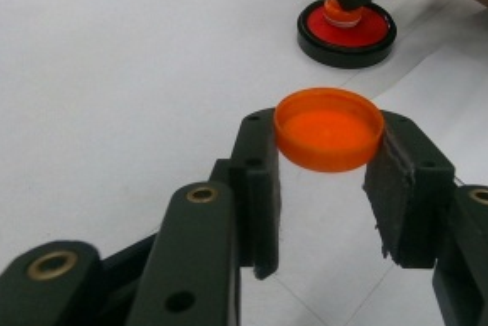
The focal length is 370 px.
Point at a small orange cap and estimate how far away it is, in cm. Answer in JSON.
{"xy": [330, 129], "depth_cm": 11.2}
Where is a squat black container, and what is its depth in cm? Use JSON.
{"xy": [347, 32], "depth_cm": 24.8}
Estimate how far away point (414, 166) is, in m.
0.084
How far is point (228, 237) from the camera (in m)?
0.068
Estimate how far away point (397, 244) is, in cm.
9.0
